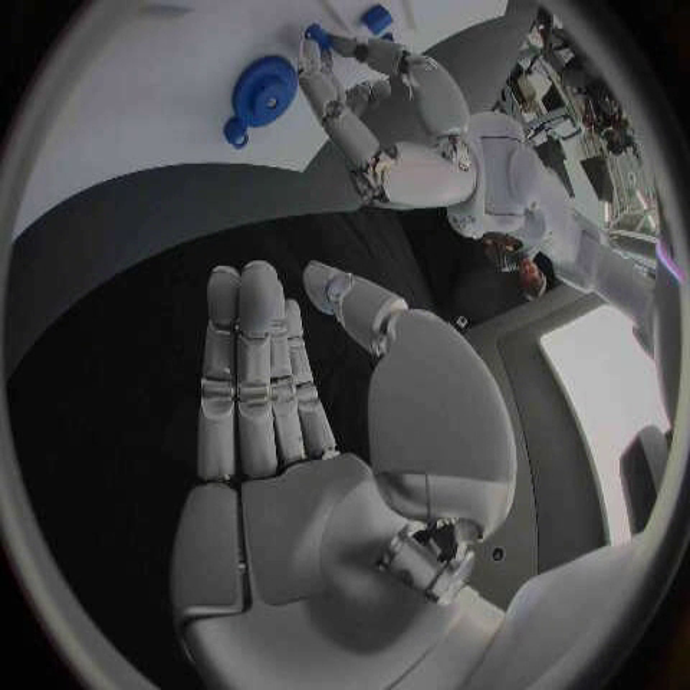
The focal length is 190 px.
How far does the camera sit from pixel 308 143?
0.741ft

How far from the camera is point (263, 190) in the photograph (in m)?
0.272

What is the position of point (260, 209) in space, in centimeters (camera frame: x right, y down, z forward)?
(-15.1, -20.7, 31.8)

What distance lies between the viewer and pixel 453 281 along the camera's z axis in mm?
2476

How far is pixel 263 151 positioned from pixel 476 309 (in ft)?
9.882

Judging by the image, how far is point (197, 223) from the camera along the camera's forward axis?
0.217 metres

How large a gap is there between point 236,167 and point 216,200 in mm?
52

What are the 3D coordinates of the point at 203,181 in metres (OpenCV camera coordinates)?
(-0.162, -0.154, 0.164)

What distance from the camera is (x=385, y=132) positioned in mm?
305

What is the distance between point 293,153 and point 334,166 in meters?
0.141

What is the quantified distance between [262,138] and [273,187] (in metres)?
0.121

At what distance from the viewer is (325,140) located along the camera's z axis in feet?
0.791

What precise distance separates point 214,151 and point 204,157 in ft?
0.038

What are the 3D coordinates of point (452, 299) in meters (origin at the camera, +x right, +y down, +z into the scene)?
(1.669, -0.525, 2.557)

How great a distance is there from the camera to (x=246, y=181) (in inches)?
8.78

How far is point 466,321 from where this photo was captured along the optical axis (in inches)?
98.39

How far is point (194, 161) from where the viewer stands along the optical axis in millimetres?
129
